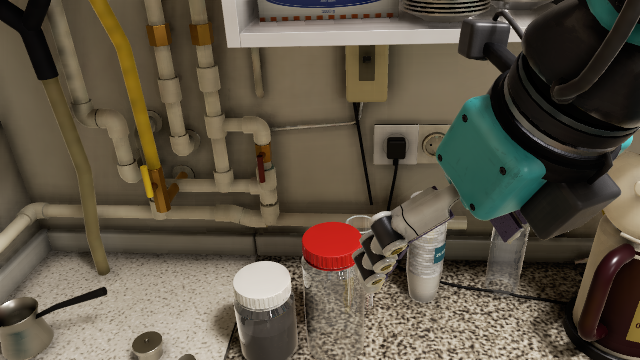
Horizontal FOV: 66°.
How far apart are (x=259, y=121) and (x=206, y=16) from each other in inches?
7.83

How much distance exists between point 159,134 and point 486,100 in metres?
0.842

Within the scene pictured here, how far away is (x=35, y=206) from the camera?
1.031m

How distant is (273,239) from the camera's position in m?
1.057

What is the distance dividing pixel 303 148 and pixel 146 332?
441mm

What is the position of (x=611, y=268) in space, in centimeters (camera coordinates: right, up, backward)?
(41.0, -12.5, -68.9)

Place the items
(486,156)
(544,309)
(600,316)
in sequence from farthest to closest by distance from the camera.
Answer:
1. (544,309)
2. (600,316)
3. (486,156)

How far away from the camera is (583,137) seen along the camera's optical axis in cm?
21.5

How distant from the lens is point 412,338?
86.2 centimetres

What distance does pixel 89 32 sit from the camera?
89.3 cm

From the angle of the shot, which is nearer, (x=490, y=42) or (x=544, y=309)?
(x=490, y=42)

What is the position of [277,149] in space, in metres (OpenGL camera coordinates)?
(-0.085, 0.061, -0.975)

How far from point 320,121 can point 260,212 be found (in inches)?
8.79

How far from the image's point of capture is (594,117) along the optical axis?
8.28 inches

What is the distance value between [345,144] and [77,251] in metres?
0.672

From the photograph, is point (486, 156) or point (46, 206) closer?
point (486, 156)

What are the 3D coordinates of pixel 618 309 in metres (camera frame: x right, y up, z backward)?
(0.459, -0.199, -0.753)

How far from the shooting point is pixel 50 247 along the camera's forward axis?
1.126m

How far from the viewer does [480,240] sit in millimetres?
1015

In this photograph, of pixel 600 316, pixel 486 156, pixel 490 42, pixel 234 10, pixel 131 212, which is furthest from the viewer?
pixel 131 212

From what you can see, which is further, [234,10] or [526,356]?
[526,356]

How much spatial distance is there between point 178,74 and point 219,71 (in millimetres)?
80

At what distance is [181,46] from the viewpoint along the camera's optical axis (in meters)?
0.891
